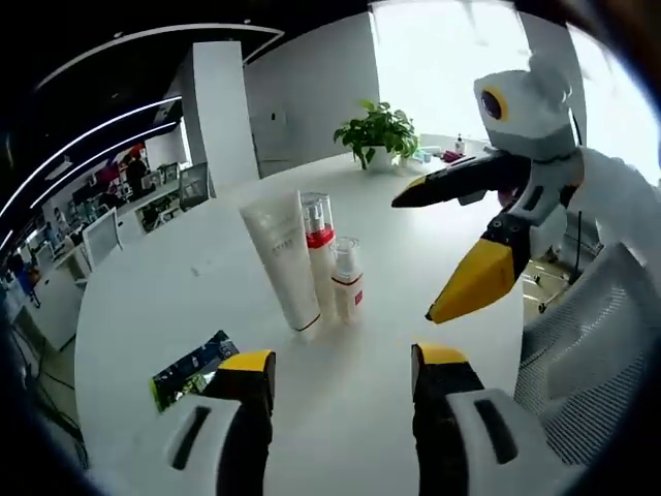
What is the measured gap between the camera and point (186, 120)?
2156 mm

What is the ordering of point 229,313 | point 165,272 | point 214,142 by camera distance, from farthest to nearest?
point 214,142 > point 165,272 > point 229,313

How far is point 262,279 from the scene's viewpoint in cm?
37.8

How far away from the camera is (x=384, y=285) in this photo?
33.7 centimetres

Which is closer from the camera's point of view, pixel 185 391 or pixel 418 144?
pixel 185 391

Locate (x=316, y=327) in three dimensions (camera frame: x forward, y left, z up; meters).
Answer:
(0.261, 0.023, -0.100)

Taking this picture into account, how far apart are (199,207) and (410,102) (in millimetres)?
2314

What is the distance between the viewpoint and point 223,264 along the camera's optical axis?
0.432 meters

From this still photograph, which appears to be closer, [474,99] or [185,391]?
[185,391]

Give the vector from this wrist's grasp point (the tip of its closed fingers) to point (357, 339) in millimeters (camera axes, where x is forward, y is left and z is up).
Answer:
(134, -32, -65)

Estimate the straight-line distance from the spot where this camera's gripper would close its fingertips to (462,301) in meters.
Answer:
0.077

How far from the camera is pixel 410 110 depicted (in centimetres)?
198.1

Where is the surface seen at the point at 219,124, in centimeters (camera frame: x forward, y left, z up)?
(219.4, 148.2, 158.8)

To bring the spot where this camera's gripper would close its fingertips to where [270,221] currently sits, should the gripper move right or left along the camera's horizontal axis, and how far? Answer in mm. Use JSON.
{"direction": "left", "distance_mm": 51}

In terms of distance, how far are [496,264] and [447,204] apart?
1.975 ft

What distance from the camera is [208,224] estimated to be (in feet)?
2.122

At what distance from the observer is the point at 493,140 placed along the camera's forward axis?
131 mm

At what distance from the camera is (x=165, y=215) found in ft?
5.475

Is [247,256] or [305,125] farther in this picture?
[305,125]

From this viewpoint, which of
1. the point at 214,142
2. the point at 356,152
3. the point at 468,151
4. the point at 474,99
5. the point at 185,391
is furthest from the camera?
the point at 214,142

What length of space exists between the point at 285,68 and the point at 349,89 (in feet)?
4.147

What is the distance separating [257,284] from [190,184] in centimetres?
202.9

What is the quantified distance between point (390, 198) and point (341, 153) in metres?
2.376

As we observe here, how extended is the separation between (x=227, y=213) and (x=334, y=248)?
0.608 metres

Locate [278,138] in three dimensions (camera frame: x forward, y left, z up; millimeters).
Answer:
(3221, 933, 1808)

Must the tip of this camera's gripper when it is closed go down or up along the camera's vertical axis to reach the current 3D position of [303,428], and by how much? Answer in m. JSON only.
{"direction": "down", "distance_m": 0.133}

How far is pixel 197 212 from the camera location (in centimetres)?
78.8
